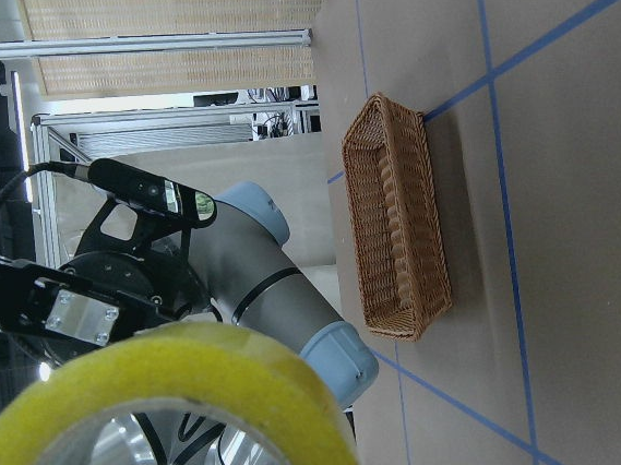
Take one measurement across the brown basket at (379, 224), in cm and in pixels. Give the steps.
Physical size ≈ 32.7 cm
Edges: (375, 95), (412, 340)
Size in the image = sqrt((412 - 375)^2 + (340 - 95)^2) = 248 px
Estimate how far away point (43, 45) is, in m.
1.220
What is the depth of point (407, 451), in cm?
89.9
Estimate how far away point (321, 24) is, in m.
1.183
